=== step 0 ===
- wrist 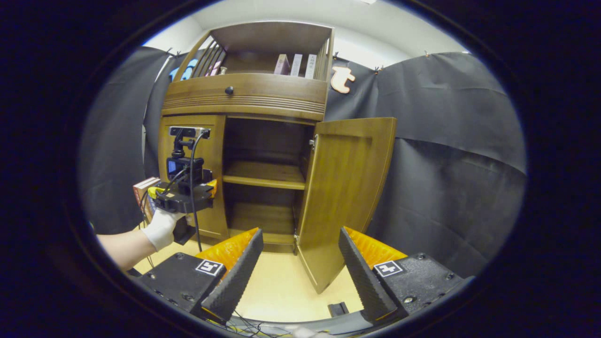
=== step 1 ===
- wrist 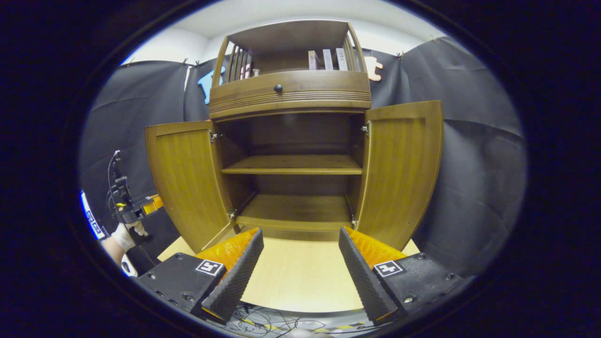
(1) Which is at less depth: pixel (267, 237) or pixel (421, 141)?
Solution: Pixel (421, 141)
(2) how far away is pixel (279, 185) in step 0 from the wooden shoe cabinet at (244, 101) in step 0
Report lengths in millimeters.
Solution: About 308 mm
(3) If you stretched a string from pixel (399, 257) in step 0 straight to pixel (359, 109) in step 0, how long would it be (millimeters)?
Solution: About 1157 mm
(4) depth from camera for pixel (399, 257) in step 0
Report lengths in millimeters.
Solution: About 74 mm
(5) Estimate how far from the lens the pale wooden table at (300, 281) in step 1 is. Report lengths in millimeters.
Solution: About 383 mm
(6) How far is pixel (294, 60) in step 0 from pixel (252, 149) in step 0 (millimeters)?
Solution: About 564 mm
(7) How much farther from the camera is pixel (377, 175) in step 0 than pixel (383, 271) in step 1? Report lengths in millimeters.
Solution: 119 mm
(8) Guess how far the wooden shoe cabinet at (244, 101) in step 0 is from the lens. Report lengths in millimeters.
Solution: About 355 mm
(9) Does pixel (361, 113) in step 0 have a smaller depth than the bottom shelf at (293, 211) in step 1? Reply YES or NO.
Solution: NO
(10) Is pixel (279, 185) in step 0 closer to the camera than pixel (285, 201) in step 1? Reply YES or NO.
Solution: YES
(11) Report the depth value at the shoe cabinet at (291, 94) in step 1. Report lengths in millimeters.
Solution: About 399 mm
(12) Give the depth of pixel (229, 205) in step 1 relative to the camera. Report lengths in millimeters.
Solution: About 574 mm
